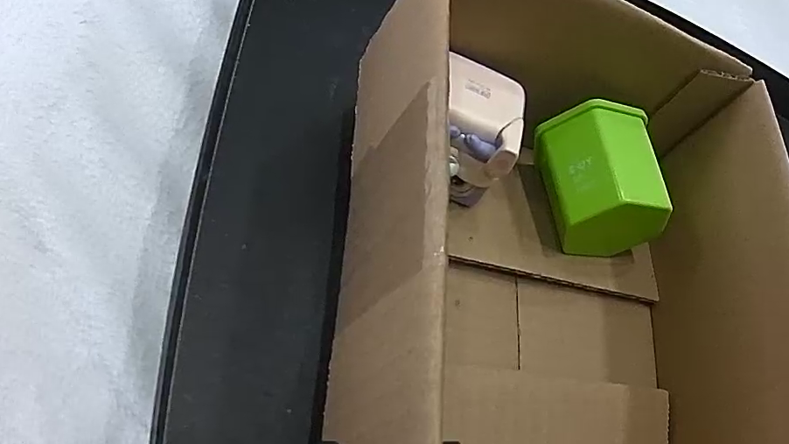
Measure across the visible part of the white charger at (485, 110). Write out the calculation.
Actual size ≈ 4.9 cm
Edges: (484, 192), (487, 67)
Size in the image = sqrt((487 - 484)^2 + (192 - 67)^2) = 125 px
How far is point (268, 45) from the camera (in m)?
0.270
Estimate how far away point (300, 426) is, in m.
0.217
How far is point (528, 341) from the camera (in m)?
0.257
